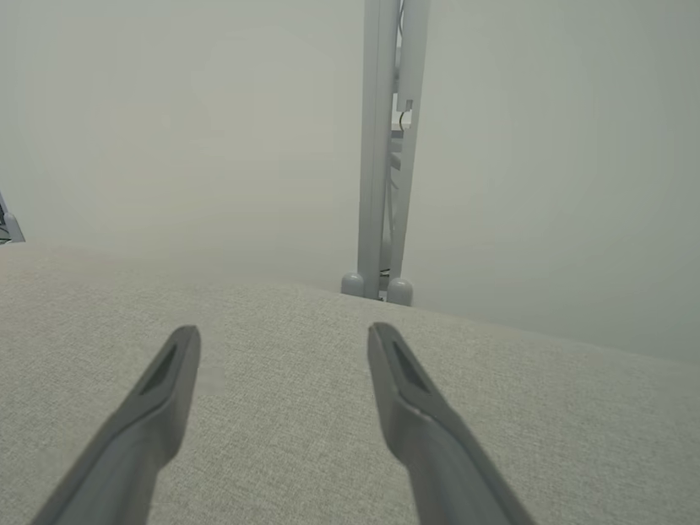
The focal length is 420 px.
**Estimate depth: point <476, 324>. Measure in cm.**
The camera is 38.0 centimetres from point <476, 324>.

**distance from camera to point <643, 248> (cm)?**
About 55.7 centimetres.

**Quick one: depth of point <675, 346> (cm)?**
Depth: 58.9 centimetres.

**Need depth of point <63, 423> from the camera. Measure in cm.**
Close to 23.0 centimetres.

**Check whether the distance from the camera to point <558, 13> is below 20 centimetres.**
Nope

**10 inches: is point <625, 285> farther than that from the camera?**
Yep

